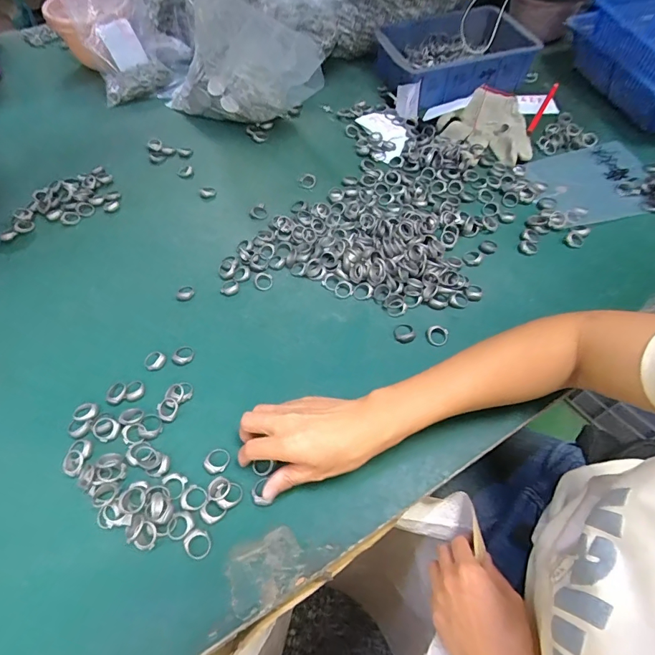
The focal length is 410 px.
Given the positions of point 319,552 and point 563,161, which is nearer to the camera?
point 319,552

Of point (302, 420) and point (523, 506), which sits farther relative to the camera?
point (523, 506)

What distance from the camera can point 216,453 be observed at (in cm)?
40.1

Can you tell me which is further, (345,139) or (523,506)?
(345,139)

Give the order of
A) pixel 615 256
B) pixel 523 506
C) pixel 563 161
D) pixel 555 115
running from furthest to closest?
pixel 555 115
pixel 563 161
pixel 615 256
pixel 523 506

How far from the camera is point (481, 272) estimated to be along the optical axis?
0.513 meters

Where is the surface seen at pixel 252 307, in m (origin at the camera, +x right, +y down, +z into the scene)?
(-0.089, -0.024, 0.493)

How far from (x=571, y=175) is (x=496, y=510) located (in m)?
0.493

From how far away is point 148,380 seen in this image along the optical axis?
1.463ft

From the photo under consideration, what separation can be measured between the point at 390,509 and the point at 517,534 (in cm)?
18.4

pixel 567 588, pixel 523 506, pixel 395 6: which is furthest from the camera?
pixel 395 6

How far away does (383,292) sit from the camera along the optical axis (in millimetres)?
495

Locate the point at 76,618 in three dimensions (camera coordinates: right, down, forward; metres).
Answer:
(-0.208, 0.241, 0.343)

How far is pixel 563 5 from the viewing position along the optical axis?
78.6 cm

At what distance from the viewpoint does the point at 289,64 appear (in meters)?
0.627

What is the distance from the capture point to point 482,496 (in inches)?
19.90

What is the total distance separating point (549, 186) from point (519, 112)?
20.0 cm

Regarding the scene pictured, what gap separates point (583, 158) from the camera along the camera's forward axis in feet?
2.090

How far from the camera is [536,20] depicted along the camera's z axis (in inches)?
32.78

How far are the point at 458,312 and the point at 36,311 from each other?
1.662 ft

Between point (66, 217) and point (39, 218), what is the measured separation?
0.121 ft

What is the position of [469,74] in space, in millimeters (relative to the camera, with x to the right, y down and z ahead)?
(240, -426, 697)

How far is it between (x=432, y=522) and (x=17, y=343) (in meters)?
0.500
